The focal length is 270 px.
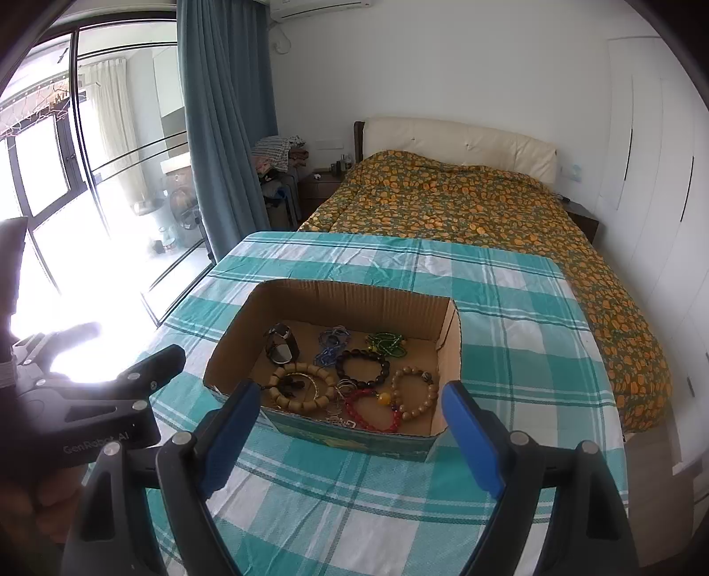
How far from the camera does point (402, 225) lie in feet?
4.49

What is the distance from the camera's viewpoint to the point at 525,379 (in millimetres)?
336

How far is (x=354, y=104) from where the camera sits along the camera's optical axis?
1.85 metres

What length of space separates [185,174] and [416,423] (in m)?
2.63

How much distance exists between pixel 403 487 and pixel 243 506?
18.9 cm

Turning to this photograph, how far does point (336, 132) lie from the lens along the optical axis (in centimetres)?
205.7

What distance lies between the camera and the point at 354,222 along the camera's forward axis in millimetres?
1407

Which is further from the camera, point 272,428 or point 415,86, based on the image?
point 415,86

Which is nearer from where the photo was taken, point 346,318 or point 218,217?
point 346,318

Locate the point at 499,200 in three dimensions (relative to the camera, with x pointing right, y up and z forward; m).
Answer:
(1.035, 0.737, 1.578)

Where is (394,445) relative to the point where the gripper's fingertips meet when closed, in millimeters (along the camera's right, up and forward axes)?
(44, -103, 118)

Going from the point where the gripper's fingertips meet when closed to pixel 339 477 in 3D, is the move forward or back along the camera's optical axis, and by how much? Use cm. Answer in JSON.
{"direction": "forward", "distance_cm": 14.1}

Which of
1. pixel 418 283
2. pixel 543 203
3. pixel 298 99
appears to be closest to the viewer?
pixel 418 283

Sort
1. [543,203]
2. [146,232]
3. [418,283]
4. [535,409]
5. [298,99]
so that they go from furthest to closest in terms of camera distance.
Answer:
[146,232]
[298,99]
[543,203]
[418,283]
[535,409]

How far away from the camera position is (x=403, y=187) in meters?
1.72

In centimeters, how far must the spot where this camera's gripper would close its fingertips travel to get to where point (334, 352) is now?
27.7

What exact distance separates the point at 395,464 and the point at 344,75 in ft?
8.35

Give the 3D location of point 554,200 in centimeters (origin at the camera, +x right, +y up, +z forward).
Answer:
(158.0, 81.5, 154.2)

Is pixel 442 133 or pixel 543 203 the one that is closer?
pixel 543 203

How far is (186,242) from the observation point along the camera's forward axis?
2246 mm

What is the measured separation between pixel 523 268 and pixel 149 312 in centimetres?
198.1

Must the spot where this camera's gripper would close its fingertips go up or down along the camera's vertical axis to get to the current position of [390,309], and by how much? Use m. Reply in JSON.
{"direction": "up", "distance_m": 0.032}

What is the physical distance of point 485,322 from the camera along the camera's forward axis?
1.418 feet

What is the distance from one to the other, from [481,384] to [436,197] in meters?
1.57

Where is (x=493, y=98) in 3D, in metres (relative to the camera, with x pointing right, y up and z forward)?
(1.155, 1.666, 1.469)

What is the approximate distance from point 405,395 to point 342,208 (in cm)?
142.4

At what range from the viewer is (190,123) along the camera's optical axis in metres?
1.17
